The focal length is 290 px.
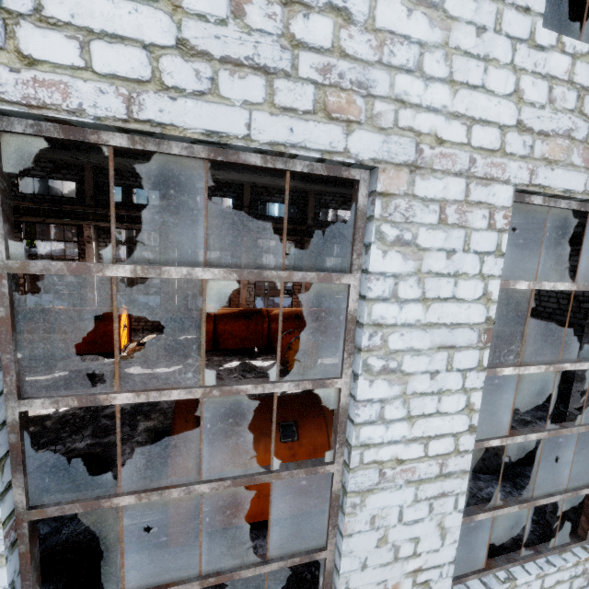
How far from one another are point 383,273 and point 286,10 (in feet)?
7.25

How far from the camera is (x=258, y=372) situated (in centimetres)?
1385

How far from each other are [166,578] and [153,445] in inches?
143

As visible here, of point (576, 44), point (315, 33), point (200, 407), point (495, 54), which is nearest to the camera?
point (315, 33)

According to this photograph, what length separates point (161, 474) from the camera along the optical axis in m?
6.11

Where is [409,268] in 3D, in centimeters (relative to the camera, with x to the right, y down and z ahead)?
(111, -25, 285)

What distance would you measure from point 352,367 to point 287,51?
2.80m

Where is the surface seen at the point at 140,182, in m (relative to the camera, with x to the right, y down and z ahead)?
(-9.44, -6.85, 18.03)

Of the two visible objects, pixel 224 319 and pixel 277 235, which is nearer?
pixel 224 319

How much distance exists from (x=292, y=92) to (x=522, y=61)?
2.36 meters

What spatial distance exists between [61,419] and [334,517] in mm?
10227

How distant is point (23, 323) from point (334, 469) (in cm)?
1691

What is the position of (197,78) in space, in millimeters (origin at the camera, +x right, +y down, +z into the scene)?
(-701, -1557, 2125)

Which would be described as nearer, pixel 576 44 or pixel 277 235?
pixel 576 44

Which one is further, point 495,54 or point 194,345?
point 194,345

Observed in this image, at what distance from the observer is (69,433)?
28.8ft

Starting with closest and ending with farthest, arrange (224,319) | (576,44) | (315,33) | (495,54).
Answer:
(315,33)
(495,54)
(576,44)
(224,319)

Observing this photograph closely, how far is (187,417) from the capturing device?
5.97m

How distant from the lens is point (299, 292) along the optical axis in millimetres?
21906

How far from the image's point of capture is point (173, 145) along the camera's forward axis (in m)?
2.28

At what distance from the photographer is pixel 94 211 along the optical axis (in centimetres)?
1689

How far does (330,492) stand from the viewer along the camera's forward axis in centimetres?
324

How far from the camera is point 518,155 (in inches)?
118
